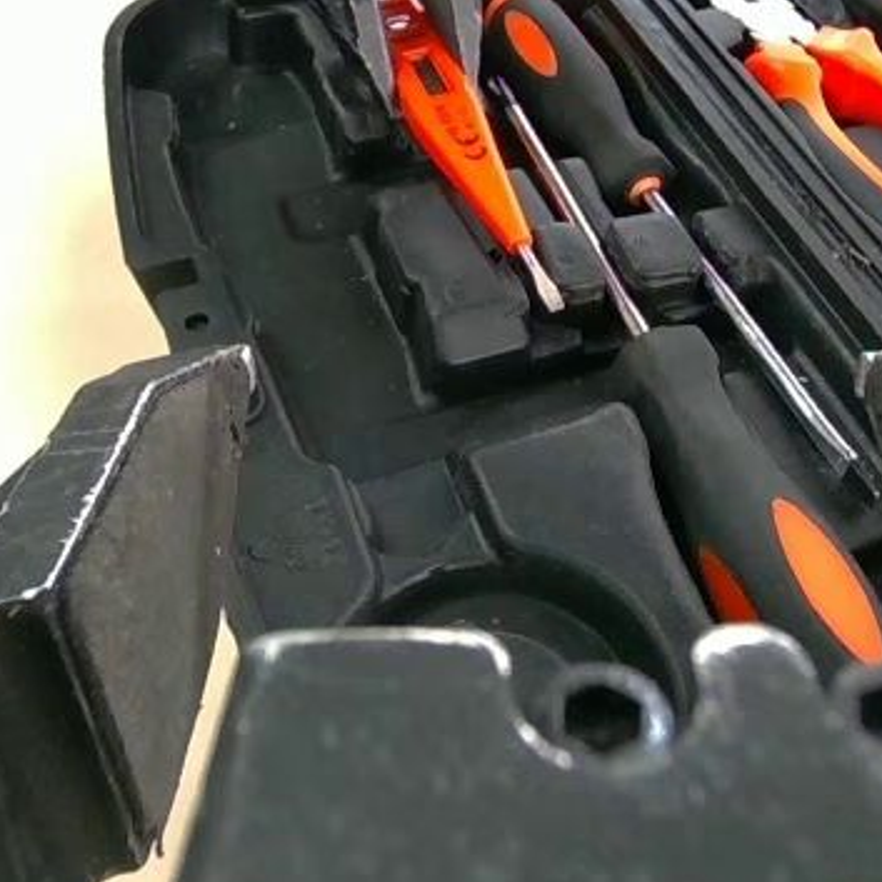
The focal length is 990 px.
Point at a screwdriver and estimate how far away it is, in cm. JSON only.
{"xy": [441, 103], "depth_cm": 24.3}
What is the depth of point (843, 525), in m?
0.190
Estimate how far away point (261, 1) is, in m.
0.271
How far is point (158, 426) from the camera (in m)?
0.076
